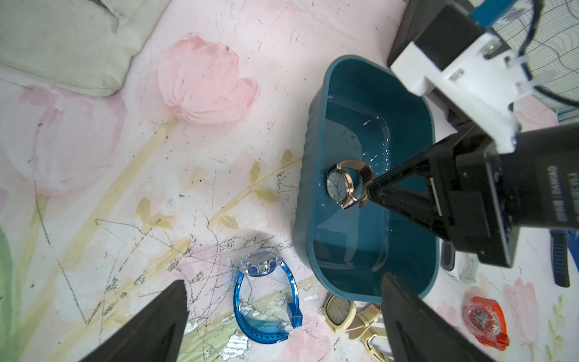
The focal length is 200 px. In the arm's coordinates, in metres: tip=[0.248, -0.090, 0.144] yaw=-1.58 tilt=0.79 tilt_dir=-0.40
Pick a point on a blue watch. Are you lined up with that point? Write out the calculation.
Blue watch: at (260, 263)
Spot straight below the gripper: (244, 260)
Gap right in the image ≈ 0.013 m
Gap up in the image ≈ -0.001 m
Image right, in the arm's axes = (cos(yaw), sin(yaw)) = (cos(-1.58), sin(-1.58)) = (-0.009, -1.000)
Image up, in the arm's axes = (-sin(yaw), cos(yaw)) = (1.000, -0.009)
Move = gap right × image right + gap up × image up = 0.013 × (-0.009, -1.000) + (-0.001) × (1.000, -0.009) = (-0.001, -0.013) m
Goal = tip + move = (0.248, -0.090) + (-0.001, -0.013) = (0.247, -0.103) m
Length of the move = √((-0.001)² + (-0.013)²) = 0.013 m
Lined up (within 0.02 m)? 0.013 < 0.02, so yes
